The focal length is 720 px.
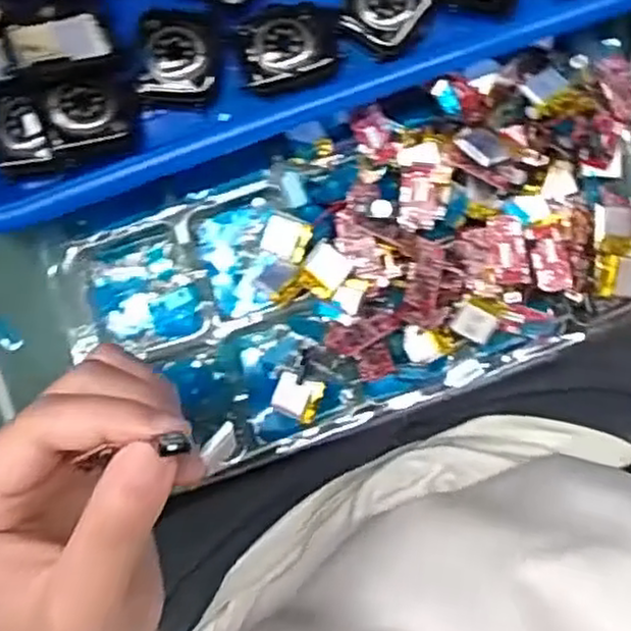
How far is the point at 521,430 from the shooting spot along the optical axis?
0.475 m

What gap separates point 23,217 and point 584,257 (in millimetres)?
235

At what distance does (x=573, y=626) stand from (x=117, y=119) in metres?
0.260

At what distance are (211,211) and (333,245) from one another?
0.060m

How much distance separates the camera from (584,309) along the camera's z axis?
0.308 m

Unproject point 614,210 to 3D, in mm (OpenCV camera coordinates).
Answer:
(131, -46, 299)

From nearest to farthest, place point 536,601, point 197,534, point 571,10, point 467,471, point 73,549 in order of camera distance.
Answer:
1. point 73,549
2. point 536,601
3. point 571,10
4. point 467,471
5. point 197,534

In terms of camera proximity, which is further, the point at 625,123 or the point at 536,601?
the point at 625,123

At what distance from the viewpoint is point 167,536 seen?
51.5cm

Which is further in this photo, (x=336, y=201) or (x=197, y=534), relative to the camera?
(x=197, y=534)

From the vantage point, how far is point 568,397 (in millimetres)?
515

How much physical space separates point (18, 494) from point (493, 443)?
0.309 metres

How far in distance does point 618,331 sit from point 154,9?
38.3 centimetres

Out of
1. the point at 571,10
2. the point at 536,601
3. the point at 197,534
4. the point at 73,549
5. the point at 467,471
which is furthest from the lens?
the point at 197,534

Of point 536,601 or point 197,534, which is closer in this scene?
point 536,601

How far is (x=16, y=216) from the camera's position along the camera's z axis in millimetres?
302

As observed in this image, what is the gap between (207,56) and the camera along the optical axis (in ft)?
1.020

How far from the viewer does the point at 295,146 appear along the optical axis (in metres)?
0.323

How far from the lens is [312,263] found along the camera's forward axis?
12.33 inches

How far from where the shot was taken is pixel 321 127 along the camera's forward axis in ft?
1.048

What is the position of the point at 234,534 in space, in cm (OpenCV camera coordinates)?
(-5.0, 14.1, 50.1)

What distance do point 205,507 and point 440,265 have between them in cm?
29.3

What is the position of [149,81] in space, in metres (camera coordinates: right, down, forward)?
(-0.070, -0.101, 0.313)
